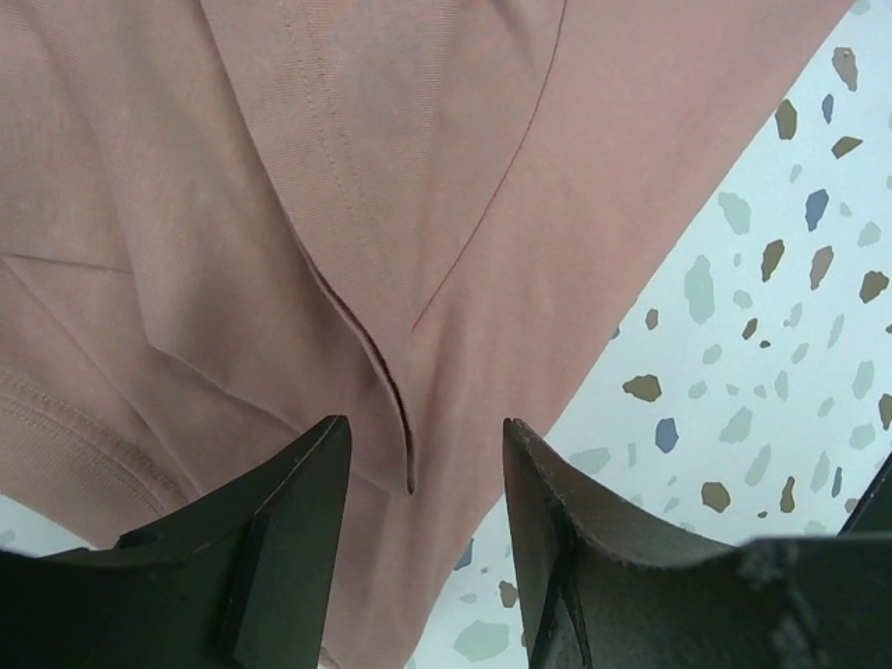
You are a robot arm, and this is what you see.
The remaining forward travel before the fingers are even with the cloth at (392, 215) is six centimetres.
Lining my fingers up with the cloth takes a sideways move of one centimetre to the left.
